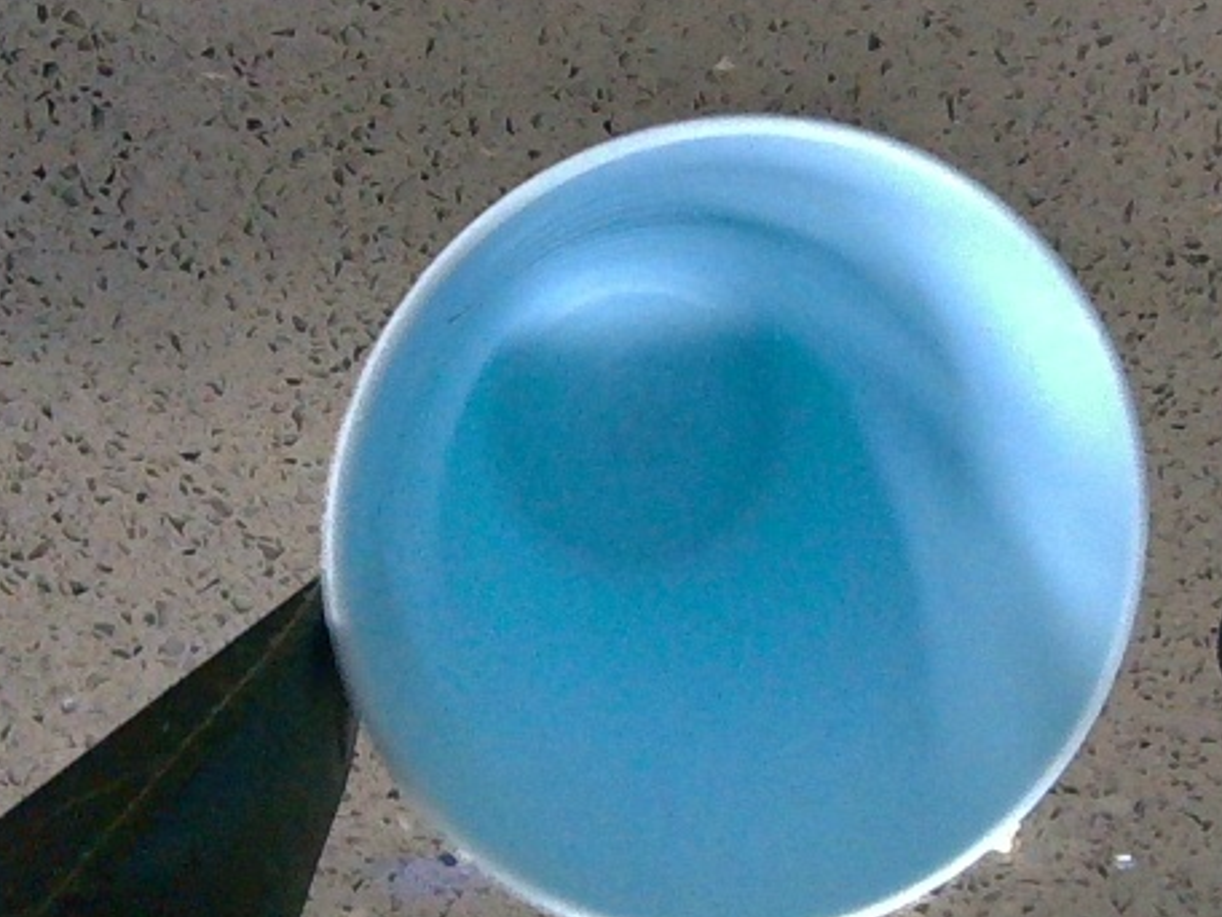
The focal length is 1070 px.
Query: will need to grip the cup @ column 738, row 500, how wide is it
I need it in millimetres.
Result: Around 71 mm
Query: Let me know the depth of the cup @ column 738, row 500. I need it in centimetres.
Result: Around 17 cm
